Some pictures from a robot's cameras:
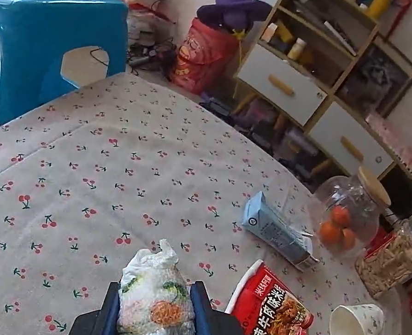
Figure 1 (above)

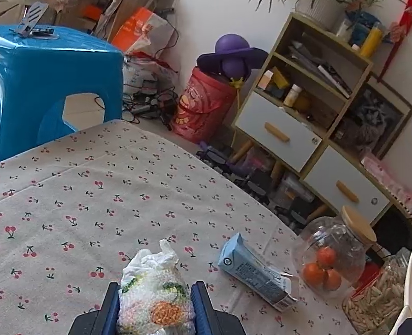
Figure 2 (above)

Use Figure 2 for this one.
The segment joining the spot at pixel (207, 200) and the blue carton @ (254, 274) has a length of 171 millimeters.
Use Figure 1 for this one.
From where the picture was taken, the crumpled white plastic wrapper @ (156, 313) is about 84 millimeters away.
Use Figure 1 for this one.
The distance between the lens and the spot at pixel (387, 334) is 376 millimeters.
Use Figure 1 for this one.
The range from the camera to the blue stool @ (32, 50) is 368 millimeters.
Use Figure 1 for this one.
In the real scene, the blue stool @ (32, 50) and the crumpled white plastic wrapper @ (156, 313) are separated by 451 millimeters, point to point.
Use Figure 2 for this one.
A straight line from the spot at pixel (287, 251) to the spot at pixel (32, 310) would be 410 millimeters long.
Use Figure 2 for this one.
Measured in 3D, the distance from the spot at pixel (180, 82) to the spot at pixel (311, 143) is 890 millimeters.
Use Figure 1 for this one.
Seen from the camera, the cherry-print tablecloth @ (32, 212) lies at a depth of 238 millimeters.
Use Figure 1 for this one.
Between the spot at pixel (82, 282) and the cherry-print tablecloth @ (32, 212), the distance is 89 millimeters.
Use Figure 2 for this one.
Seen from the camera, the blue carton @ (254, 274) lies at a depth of 336 millimeters.
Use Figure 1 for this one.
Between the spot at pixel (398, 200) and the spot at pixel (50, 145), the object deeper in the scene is the spot at pixel (398, 200).
